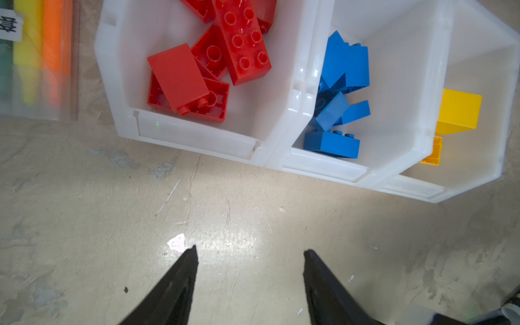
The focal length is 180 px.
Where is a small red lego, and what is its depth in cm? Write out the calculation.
Location: (244, 51)
Opposite edges: (221, 43), (261, 31)
Size in pixels = √((261 − 221)² + (43 − 31)²) = 42 px
True size ≈ 3.2 cm
Depth = focal length × true size / size in pixels = 180 × 3.2 / 42 = 13.7 cm
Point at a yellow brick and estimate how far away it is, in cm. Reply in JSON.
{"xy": [461, 104], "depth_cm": 17.8}
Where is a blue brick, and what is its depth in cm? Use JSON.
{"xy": [329, 143], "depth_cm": 18.3}
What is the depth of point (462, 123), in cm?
17.6
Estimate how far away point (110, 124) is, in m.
0.164
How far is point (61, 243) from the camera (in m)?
0.157
